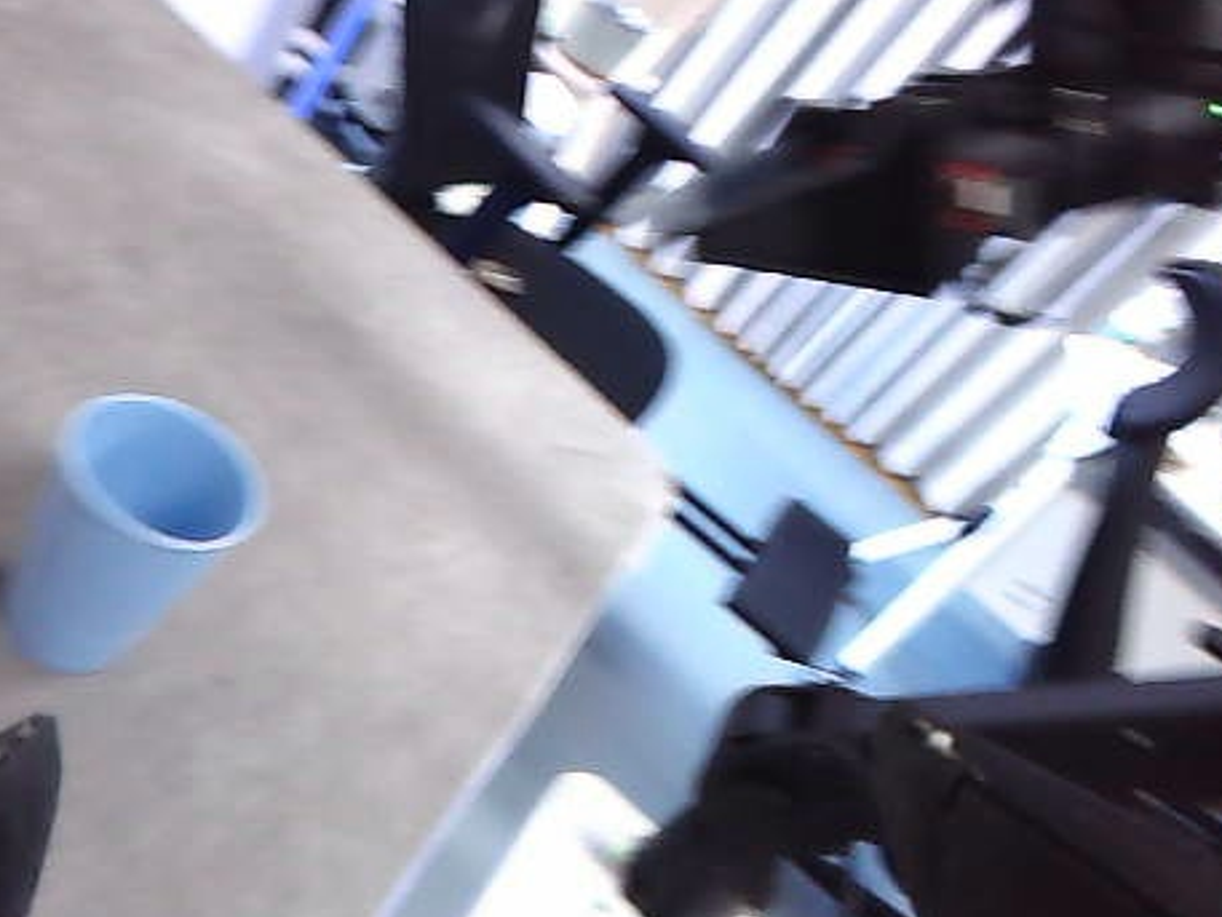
The cup near <129, 530> narrower than 7 inches? Answer yes or no.
Yes.
To be horizontally centred in the wrist-camera photo, does the cup near <129, 530> need to move right or left?
right
